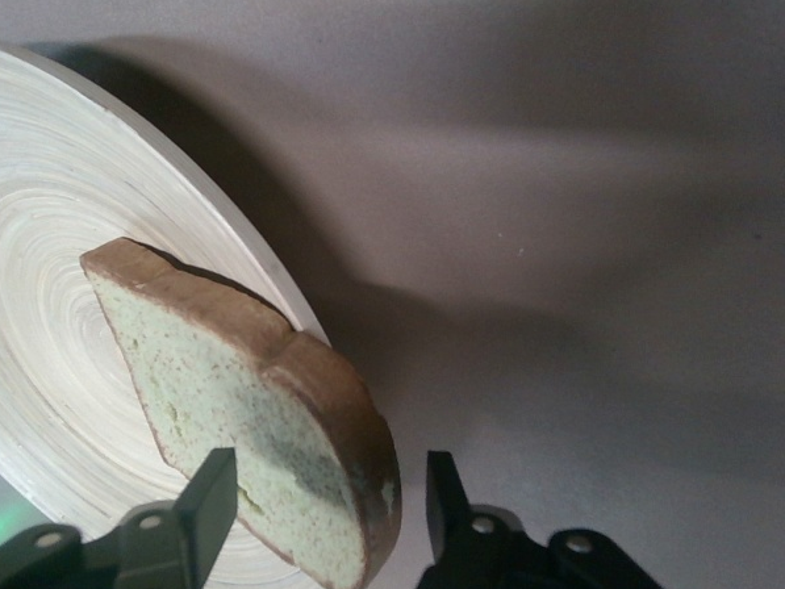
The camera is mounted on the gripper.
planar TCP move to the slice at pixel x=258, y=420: 0.02 metres left, 0.02 metres up.
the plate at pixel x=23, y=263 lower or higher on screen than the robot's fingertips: Higher.
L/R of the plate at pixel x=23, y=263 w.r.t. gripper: Left.
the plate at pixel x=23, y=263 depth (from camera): 0.25 metres.
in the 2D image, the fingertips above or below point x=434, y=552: Above.
